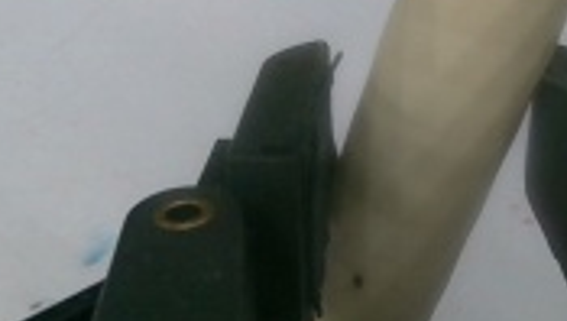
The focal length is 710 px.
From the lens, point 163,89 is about 27.2 cm away.
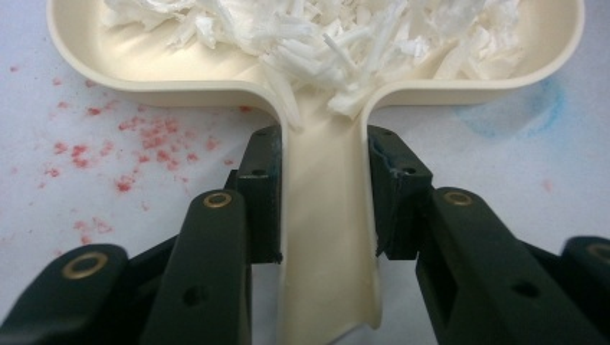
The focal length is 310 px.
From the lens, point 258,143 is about 8.4 cm away.
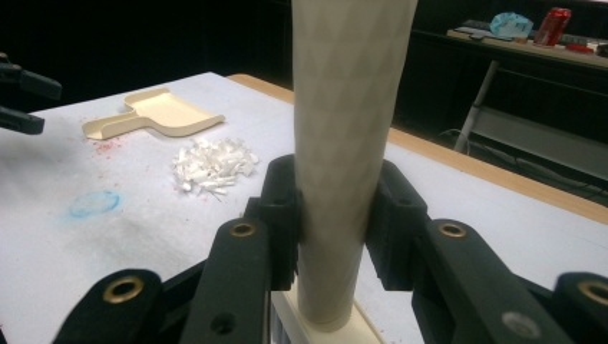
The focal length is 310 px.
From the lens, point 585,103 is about 128.8 cm away.
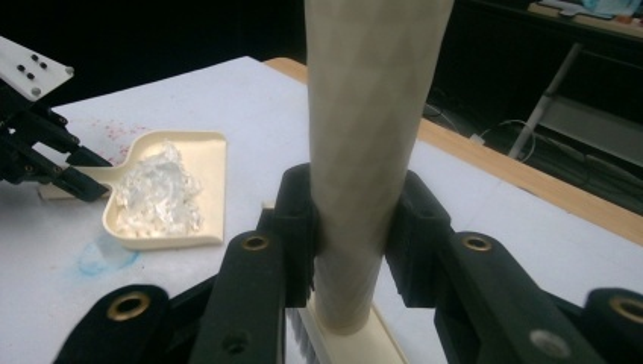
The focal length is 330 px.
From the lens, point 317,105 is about 6.8 cm away.
